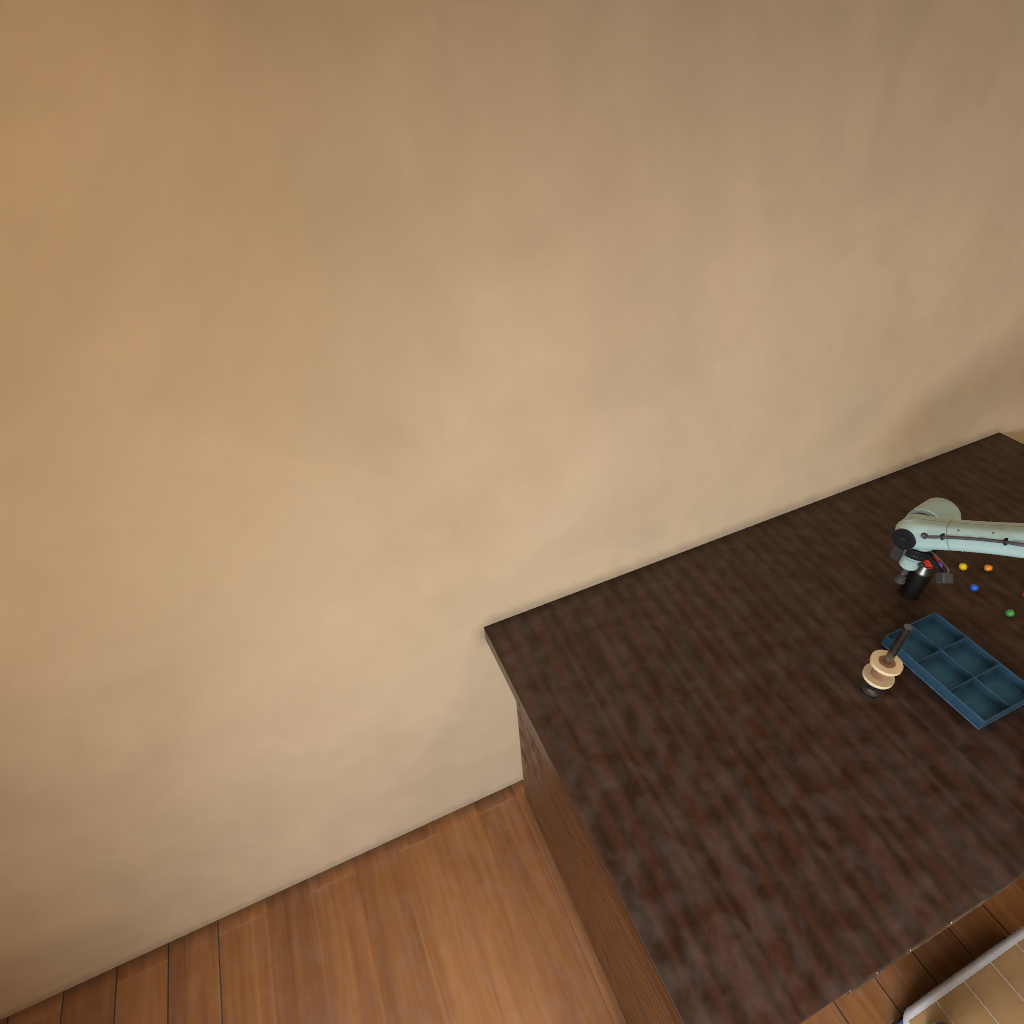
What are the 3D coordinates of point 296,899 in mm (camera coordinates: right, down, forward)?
(-671, 1207, 1848)

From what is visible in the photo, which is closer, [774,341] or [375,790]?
[774,341]

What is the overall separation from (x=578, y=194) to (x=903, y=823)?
1.24m

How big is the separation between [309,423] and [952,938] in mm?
2203

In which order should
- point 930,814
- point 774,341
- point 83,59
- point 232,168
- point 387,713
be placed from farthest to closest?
point 387,713 > point 774,341 > point 930,814 > point 232,168 > point 83,59

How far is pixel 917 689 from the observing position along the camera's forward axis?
129.0 centimetres

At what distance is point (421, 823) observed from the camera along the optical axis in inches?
77.90

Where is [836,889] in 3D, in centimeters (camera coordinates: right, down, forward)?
(55.6, 64.7, 101.8)

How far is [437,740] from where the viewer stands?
171.1 centimetres

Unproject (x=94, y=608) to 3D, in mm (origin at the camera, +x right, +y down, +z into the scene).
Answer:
(-716, 165, 1018)

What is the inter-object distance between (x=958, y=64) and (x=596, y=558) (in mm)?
1177

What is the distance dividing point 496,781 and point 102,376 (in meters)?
1.71

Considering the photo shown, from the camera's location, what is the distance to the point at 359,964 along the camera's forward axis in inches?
67.49

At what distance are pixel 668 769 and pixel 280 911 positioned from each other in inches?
55.22

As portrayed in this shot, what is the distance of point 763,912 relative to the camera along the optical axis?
39.31 inches

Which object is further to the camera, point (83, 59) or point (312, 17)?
point (312, 17)

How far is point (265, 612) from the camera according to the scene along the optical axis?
46.23 inches

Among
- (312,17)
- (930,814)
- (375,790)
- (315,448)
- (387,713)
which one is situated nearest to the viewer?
(312,17)

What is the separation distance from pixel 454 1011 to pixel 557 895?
0.40 meters

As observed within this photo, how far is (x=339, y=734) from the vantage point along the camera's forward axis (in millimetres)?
1507

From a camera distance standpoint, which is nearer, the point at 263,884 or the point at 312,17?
the point at 312,17

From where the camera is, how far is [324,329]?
2.936ft

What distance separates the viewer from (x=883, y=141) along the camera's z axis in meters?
1.10
